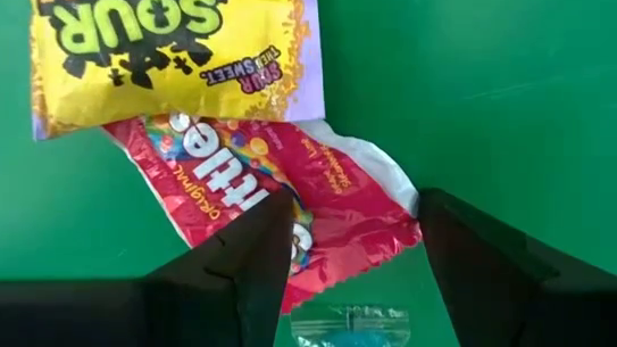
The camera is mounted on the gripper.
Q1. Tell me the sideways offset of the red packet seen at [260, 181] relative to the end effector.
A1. left 28 mm

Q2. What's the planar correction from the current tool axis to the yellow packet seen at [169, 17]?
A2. left 44 mm, then up 53 mm

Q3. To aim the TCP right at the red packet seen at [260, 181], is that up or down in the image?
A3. up

